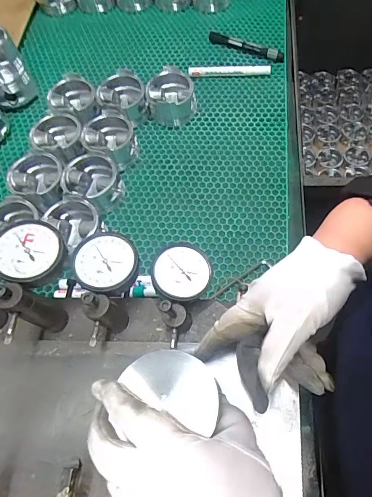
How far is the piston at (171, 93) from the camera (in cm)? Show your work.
Endpoints: (171, 66), (171, 127)
True size ≈ 10.3 cm
Size in the image = 127 - 66 = 61 px
Focal length ≈ 360 px
Distance = focal length × true size / size in the image = 360 × 10.3 / 61 = 60.8 cm
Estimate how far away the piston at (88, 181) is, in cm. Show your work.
Endpoints: (60, 185), (124, 185)
True size ≈ 9.4 cm
Size in the image = 124 - 60 = 64 px
Distance = focal length × true size / size in the image = 360 × 9.4 / 64 = 52.9 cm
